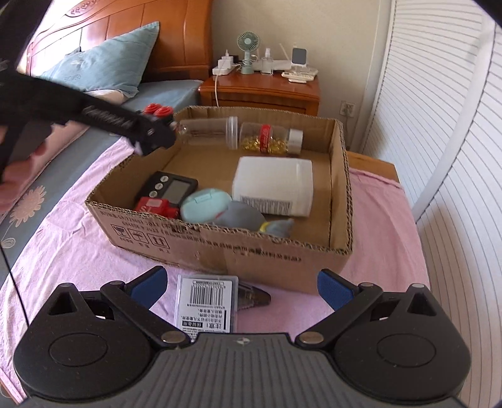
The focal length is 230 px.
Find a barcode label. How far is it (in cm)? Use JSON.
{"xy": [204, 293], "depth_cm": 19.4}
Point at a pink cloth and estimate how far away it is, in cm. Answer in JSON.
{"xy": [387, 257], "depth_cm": 23.8}
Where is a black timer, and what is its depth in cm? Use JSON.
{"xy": [166, 186], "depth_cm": 28.6}
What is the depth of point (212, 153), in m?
0.36
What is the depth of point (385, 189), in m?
0.31
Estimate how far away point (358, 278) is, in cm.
22.4
